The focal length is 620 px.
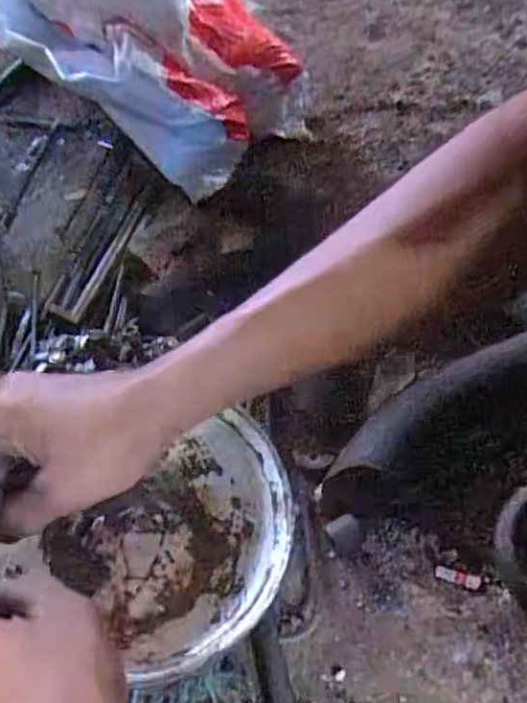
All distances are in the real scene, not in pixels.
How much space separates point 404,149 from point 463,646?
53.9 cm

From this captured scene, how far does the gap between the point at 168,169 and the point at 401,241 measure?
1.671 feet

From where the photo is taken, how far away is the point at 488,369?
0.55 m

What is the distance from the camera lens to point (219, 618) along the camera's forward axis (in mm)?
443

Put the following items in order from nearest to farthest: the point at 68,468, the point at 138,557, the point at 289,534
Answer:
1. the point at 68,468
2. the point at 289,534
3. the point at 138,557

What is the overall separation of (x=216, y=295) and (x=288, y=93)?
11.42 inches

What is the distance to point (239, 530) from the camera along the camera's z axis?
19.31 inches

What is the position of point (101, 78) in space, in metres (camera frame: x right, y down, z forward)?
(-0.159, -0.264, 0.612)

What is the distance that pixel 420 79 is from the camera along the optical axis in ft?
2.71

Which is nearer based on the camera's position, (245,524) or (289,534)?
(289,534)

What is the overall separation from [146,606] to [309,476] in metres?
0.17

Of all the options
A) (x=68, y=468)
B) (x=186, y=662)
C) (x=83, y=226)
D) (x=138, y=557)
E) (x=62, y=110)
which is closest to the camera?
(x=68, y=468)

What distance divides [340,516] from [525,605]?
0.499 ft

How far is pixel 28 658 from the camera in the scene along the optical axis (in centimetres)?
23.2

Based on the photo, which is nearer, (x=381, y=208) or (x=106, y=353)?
(x=381, y=208)

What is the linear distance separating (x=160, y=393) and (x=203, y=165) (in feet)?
1.59

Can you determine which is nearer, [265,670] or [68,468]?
[68,468]

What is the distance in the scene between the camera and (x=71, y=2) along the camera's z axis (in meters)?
0.70

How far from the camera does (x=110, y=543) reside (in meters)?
0.48

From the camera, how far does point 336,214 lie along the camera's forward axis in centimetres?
71.8

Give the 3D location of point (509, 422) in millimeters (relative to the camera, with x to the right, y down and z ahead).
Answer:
(212, 63, 549)

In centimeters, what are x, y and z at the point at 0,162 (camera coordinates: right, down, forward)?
(-34.4, -24.4, 80.7)

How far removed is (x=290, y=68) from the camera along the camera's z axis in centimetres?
73.6
